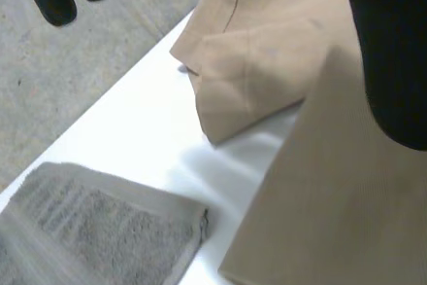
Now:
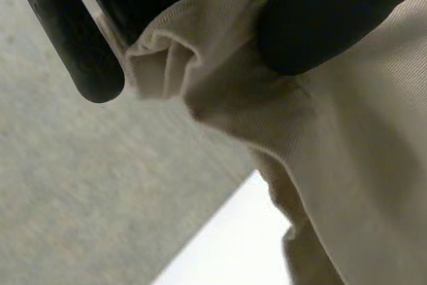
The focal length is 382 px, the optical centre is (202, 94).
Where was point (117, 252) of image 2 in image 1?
[2, 110]
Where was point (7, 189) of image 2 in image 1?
out of view
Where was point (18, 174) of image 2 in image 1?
out of view
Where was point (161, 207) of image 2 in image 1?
[58, 59]
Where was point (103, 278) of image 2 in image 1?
out of view
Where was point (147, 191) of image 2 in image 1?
[37, 38]
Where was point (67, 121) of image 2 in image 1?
out of view
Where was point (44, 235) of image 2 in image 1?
out of view
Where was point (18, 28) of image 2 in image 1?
out of view
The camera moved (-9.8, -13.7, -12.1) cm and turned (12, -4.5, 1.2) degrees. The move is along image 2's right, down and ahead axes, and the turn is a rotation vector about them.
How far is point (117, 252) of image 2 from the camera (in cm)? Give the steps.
Match in image 1: (2, 110)
Lens distortion: small
With the camera's turn undone = (2, 110) rotated by (-12, 4.5, -1.2) degrees = (34, 194)
Parallax in x = 34 − 117 = -83 px
Pixels from centre = 34 − 202 = -168 px
Depth = (focal length × move right − pixels from centre × move ahead) ÷ parallax = (382 × (-9.8) − (-168) × (-12.1)) ÷ (-83) = (-3743.6 − 2032.8) ÷ (-83) = -5776.4 ÷ (-83) = 69.6 cm
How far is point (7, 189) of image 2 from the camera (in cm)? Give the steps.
Match in image 1: out of view, so can't triangulate
Estimated depth ≈ 63.1 cm
